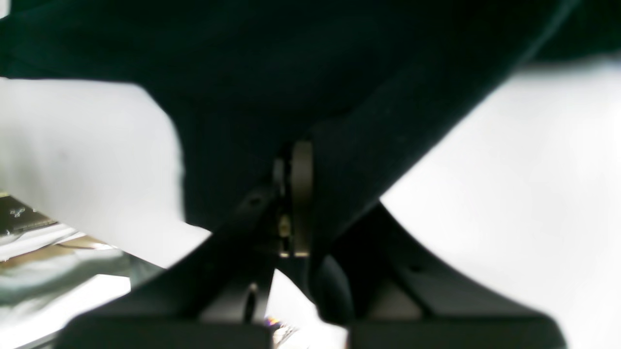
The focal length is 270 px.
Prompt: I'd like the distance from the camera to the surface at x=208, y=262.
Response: roughly 59 mm

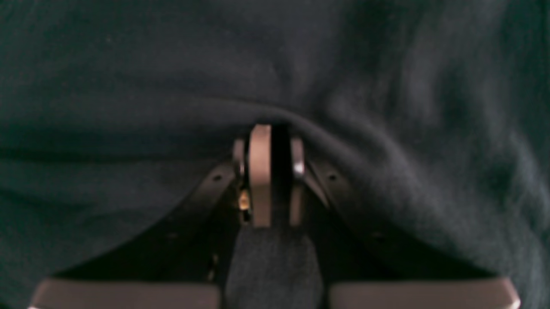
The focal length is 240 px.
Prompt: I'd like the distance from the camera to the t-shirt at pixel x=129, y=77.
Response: roughly 135 mm

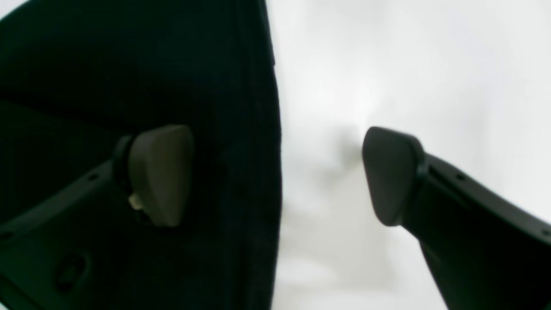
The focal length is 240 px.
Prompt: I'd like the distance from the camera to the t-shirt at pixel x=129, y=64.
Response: roughly 105 mm

